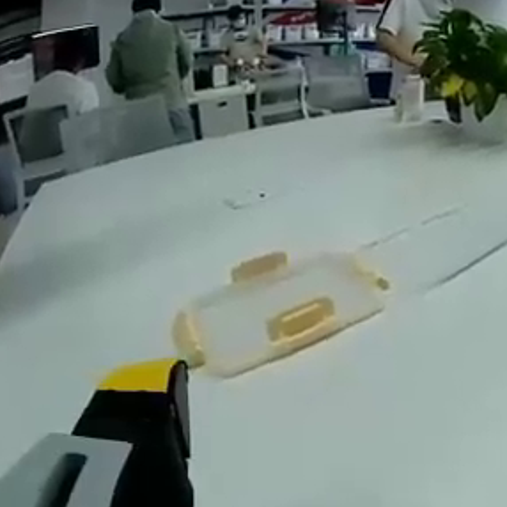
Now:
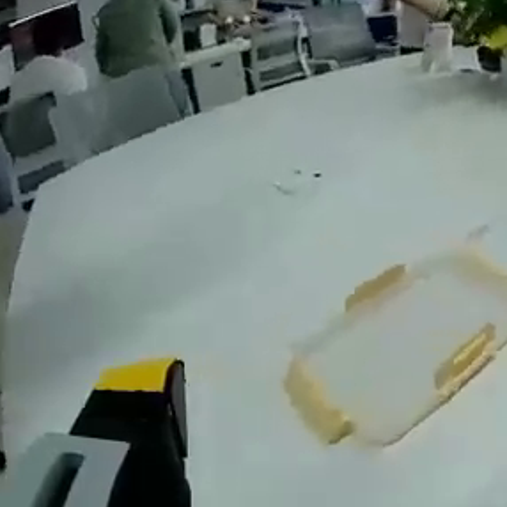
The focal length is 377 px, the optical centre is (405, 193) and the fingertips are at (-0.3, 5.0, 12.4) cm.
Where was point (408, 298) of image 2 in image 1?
[287, 283]
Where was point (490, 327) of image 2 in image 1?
[326, 300]
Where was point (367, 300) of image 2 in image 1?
[253, 278]
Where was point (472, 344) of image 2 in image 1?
[302, 310]
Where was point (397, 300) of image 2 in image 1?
[278, 283]
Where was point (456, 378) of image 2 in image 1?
[292, 337]
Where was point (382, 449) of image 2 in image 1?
[222, 379]
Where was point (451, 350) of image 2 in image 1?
[282, 311]
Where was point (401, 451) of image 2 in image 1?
[240, 383]
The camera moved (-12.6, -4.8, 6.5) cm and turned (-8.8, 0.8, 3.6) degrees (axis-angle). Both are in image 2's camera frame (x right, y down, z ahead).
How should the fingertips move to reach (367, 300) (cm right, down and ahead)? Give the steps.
Match in image 1: (253, 278)
Lens distortion: too large to triangulate
Estimated depth ≈ 29.3 cm
Right of the camera ≈ -3.0 cm
Down from the camera ≈ 8.6 cm
From the fingertips = (right, down, depth) - fingertips = (-3.0, 8.6, 29.3) - (-0.3, 5.0, 12.4) = (-2.7, 3.6, 16.9) cm
If I closed now, would that point be between the fingertips? no
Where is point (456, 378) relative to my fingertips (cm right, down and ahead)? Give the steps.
Match in image 1: (292, 337)
Lens distortion: too large to triangulate
Estimated depth ≈ 23.1 cm
Right of the camera ≈ 3.4 cm
Down from the camera ≈ 12.5 cm
From the fingertips = (right, down, depth) - fingertips = (3.4, 12.5, 23.1) - (-0.3, 5.0, 12.4) = (3.7, 7.5, 10.7) cm
If I closed now, would that point be between the fingertips? no
